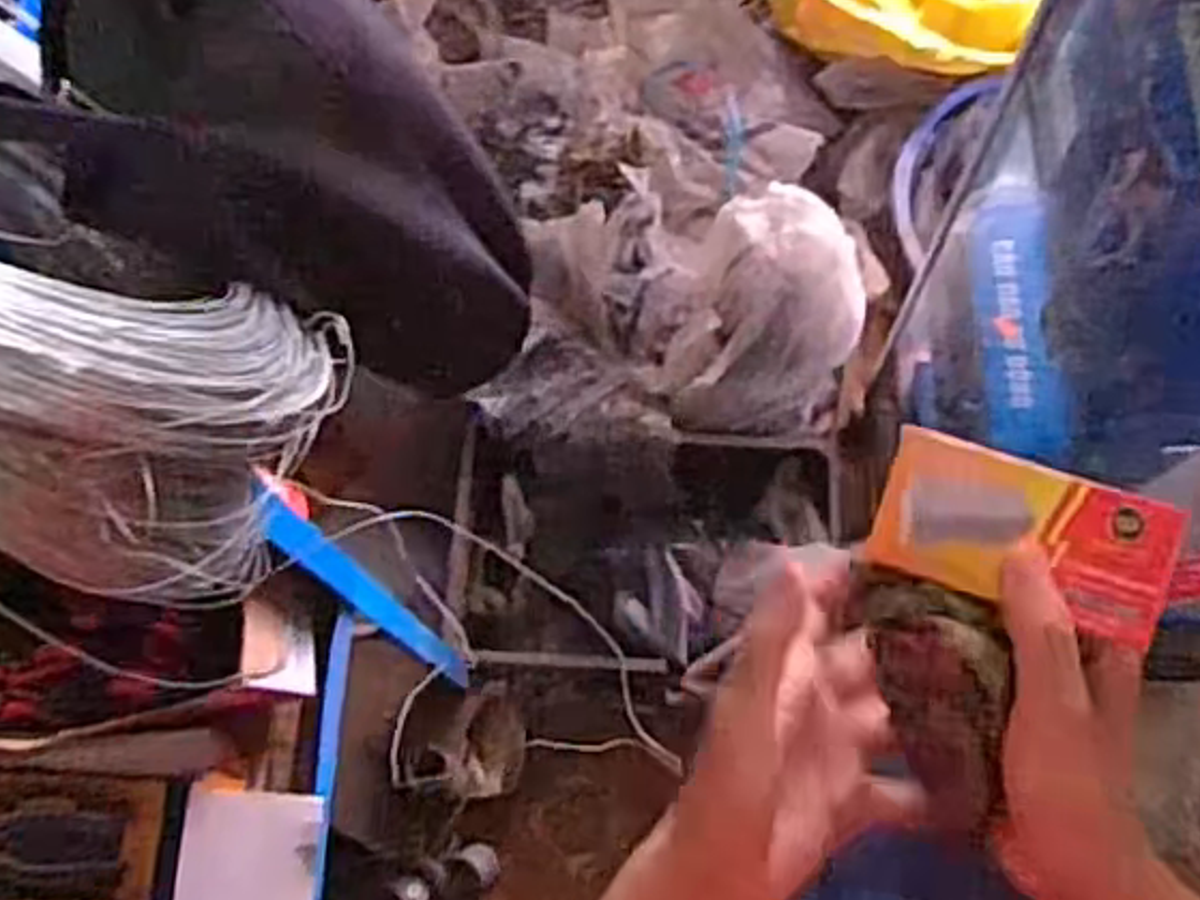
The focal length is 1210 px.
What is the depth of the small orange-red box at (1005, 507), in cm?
46.1
